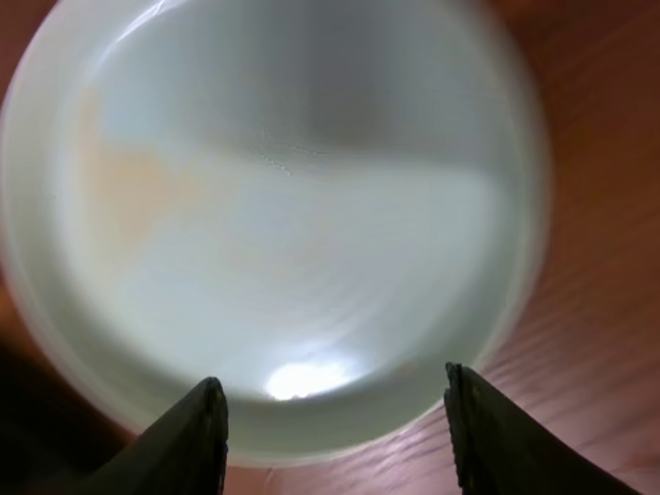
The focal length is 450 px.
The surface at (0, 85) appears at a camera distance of 7.2 in.
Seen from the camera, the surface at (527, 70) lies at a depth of 6.0 in.
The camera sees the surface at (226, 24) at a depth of 6.1 in.
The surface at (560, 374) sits 6.9 in from the camera.
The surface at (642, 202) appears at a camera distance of 6.2 in.
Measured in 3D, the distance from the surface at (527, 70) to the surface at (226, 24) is 4.2 in.
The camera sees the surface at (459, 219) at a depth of 6.4 in.
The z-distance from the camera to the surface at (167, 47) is 6.3 in.
